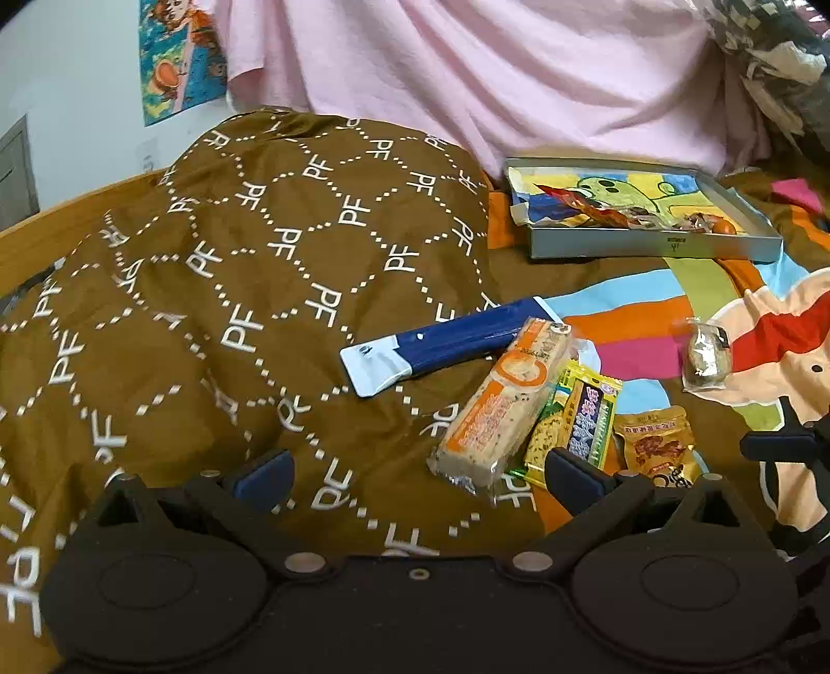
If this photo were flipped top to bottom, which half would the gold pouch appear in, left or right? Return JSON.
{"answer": "right"}
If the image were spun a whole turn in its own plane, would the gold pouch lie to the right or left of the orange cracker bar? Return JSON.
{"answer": "right"}
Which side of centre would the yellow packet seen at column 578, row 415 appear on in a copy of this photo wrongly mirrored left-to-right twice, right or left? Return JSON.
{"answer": "right"}
